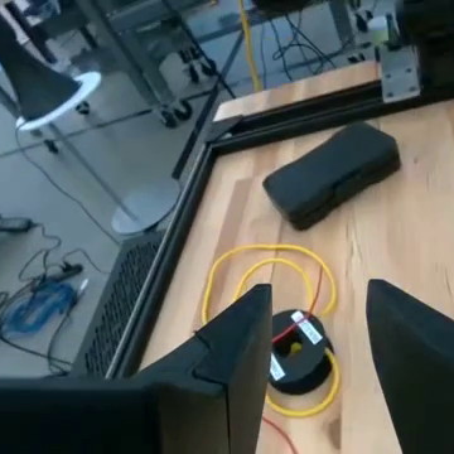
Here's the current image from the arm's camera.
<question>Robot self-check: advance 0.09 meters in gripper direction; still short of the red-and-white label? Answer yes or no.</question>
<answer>yes</answer>
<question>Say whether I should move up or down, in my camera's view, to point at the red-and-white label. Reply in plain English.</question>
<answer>Direction: down.</answer>
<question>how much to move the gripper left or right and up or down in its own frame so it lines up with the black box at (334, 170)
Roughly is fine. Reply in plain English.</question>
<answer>You'd move 0.05 meters to the right and 0.04 meters down.</answer>
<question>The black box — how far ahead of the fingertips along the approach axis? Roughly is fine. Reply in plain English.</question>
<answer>0.39 meters.</answer>
